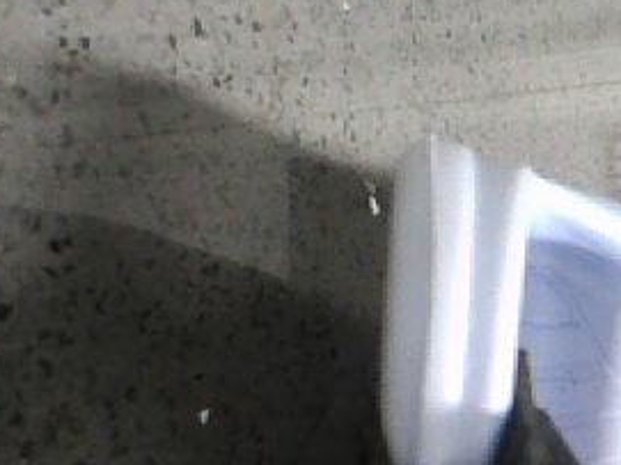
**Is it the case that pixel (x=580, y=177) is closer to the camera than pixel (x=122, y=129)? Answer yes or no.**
No.

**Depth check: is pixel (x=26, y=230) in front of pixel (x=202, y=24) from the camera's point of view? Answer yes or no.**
Yes.

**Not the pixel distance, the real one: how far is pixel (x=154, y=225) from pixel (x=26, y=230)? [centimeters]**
2.5

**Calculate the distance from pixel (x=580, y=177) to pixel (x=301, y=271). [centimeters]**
18.6

